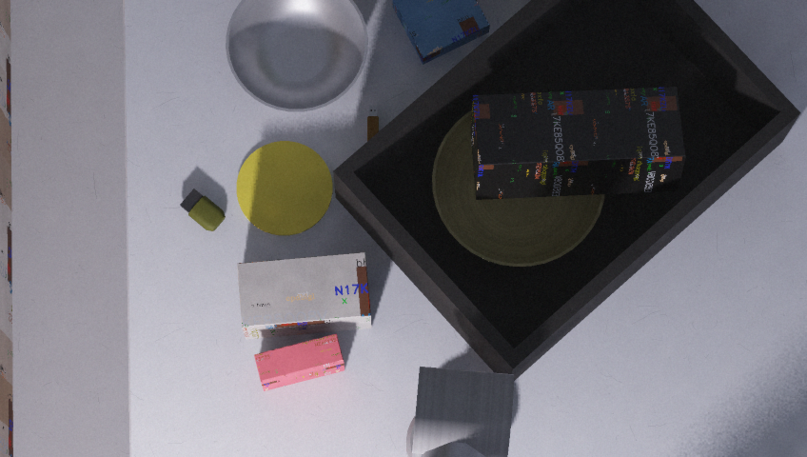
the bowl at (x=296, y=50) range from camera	2.6 meters
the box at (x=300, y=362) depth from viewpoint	2.5 meters
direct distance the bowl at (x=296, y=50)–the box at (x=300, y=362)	0.3 meters
